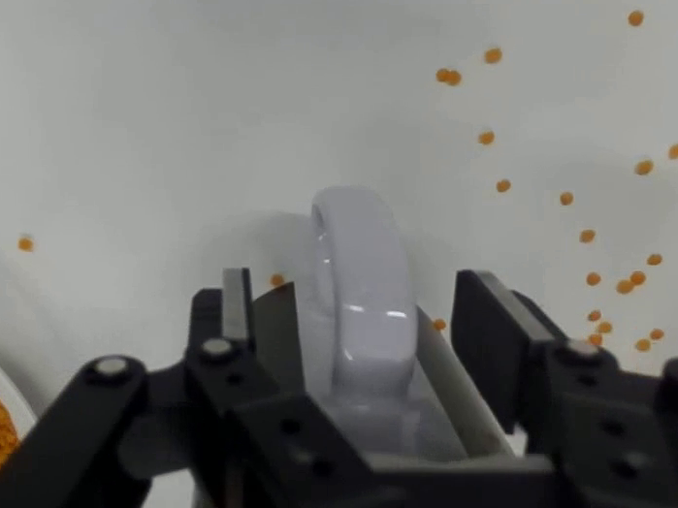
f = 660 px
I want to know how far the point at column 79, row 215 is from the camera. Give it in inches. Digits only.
8.2
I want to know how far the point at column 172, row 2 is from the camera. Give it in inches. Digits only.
7.5
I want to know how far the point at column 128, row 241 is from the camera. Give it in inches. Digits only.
8.4
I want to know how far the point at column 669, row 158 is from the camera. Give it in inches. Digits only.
8.9
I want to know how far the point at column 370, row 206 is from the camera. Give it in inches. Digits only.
6.5
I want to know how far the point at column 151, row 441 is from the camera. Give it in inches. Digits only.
4.3
